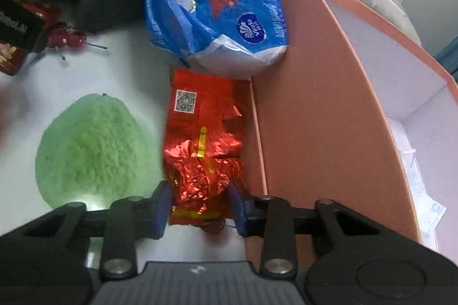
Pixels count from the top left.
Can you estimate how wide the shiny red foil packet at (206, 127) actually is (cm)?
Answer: Approx. 5.4cm
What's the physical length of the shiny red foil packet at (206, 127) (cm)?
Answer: Approx. 10.1cm
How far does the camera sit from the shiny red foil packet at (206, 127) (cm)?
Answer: Approx. 18.6cm
